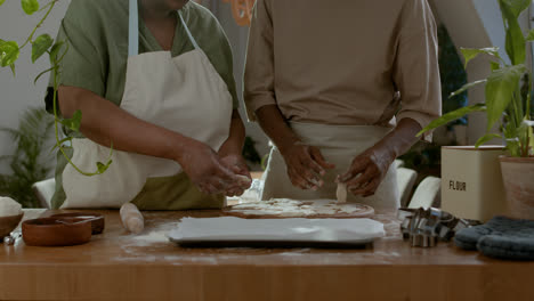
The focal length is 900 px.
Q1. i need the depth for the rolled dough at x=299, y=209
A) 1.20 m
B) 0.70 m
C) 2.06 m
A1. C) 2.06 m

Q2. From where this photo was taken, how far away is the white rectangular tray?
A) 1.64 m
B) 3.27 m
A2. A) 1.64 m

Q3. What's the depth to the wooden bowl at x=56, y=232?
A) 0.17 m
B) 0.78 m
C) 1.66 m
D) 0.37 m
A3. C) 1.66 m

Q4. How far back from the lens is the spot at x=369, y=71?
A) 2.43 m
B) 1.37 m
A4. A) 2.43 m

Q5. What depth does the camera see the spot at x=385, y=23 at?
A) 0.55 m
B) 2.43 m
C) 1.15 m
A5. B) 2.43 m

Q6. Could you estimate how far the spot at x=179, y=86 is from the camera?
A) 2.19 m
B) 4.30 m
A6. A) 2.19 m

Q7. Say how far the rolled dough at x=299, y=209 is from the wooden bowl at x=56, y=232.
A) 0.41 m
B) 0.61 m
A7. B) 0.61 m

